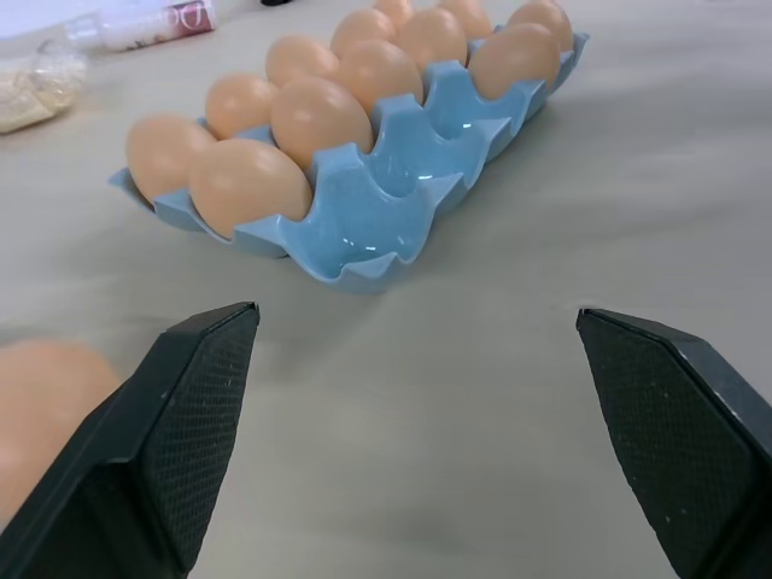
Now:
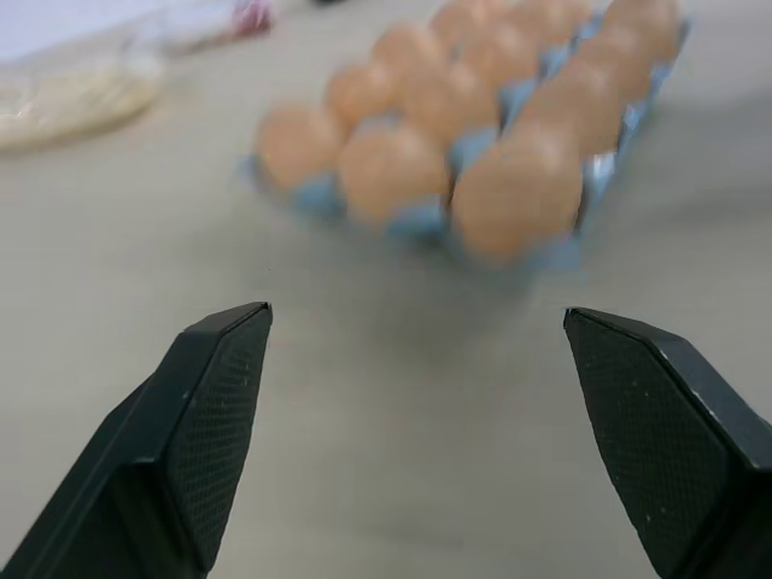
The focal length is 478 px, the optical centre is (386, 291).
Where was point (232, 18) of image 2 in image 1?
[169, 18]
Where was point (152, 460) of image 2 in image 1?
on the gripper
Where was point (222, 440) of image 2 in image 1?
on the gripper
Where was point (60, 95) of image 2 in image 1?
out of view
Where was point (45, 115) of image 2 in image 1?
out of view
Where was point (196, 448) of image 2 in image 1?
on the gripper
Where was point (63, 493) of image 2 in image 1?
on the gripper
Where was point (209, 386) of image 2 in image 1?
on the gripper
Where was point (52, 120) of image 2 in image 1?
out of view
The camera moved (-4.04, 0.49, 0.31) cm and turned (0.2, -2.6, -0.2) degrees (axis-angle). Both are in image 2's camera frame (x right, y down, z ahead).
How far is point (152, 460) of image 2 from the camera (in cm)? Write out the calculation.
In image 1: it moves with the camera, so can't triangulate
Depth ~ 5.6 cm
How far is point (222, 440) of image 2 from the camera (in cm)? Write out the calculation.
In image 1: it moves with the camera, so can't triangulate
Depth ~ 7.2 cm
